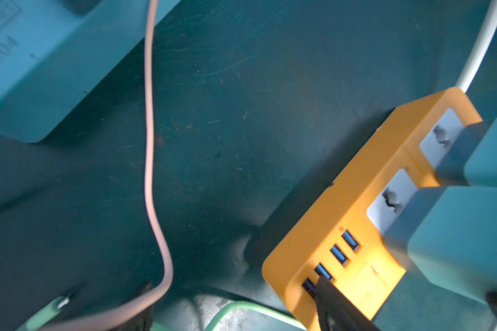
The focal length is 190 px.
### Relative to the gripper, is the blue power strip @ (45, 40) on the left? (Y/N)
Y.

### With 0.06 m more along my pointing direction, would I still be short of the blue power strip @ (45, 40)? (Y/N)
N.

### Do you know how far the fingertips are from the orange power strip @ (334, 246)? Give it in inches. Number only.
2.1

